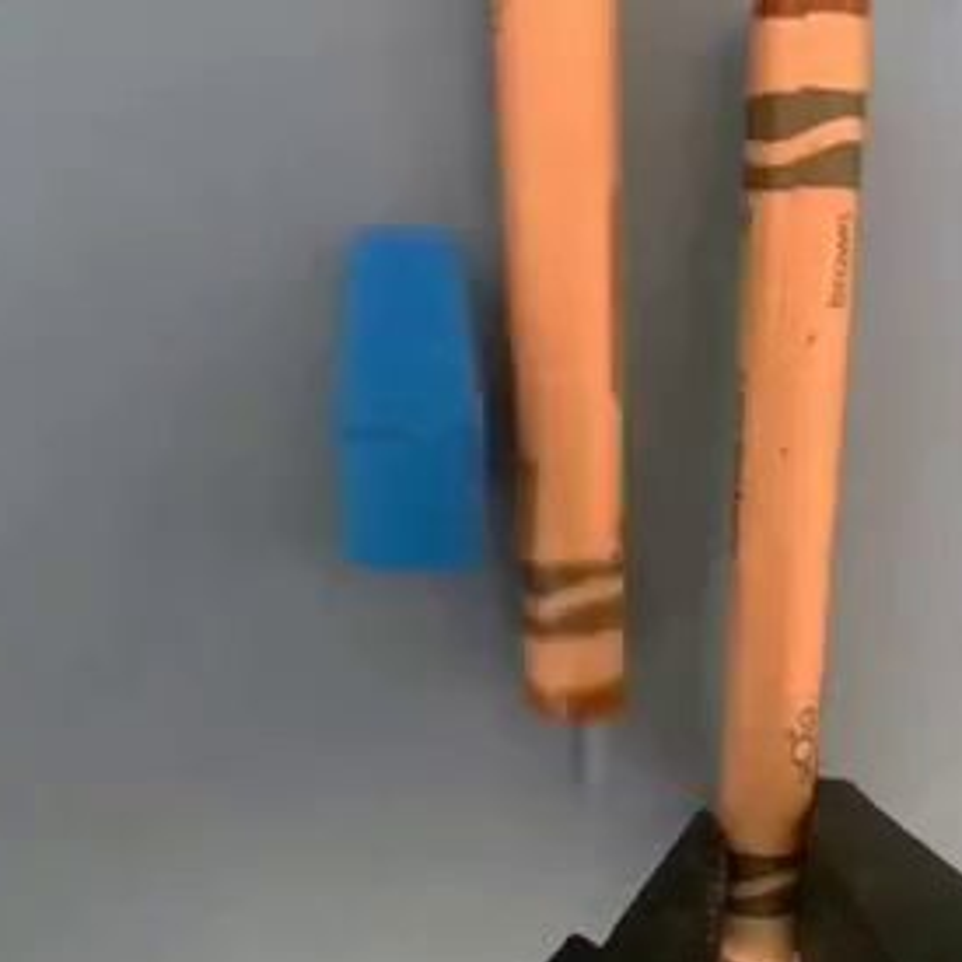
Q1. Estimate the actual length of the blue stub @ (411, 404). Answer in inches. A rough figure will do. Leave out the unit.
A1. 1

